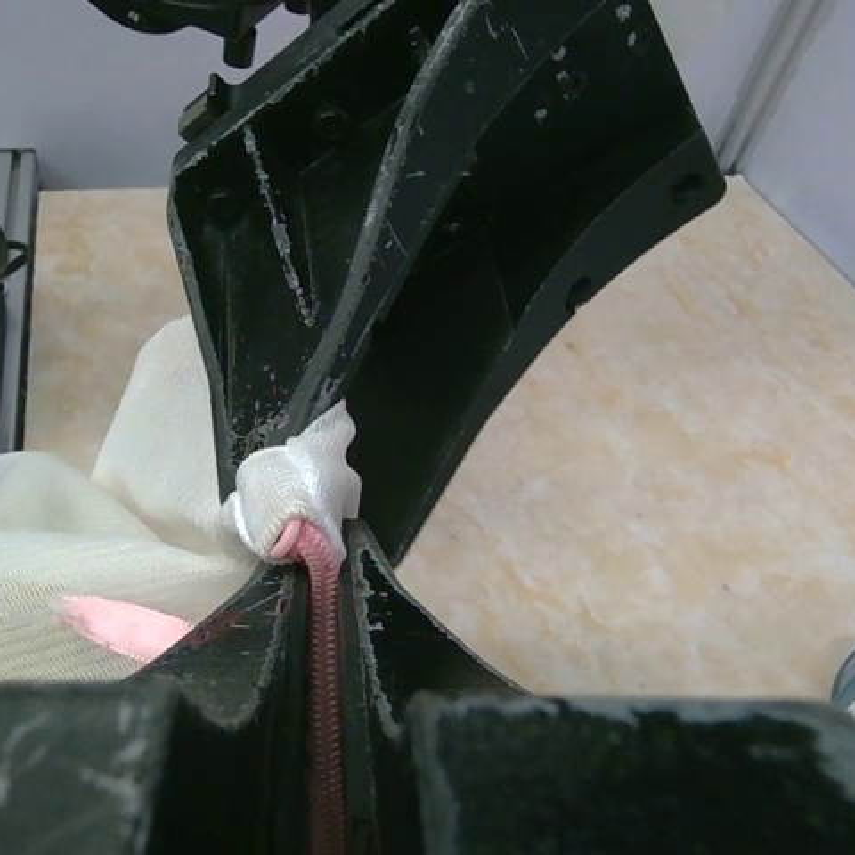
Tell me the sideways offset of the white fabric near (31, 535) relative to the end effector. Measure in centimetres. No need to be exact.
7 left

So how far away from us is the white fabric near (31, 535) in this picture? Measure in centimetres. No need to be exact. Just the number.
17

